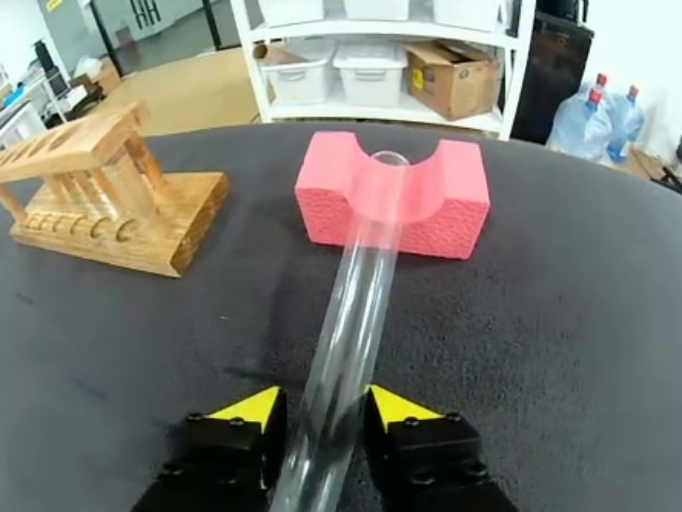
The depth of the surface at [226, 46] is 271.6 cm.
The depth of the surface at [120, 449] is 10.3 cm.
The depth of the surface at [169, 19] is 245.9 cm.
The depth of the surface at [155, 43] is 262.9 cm.
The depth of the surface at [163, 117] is 191.3 cm.
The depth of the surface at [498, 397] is 11.0 cm.
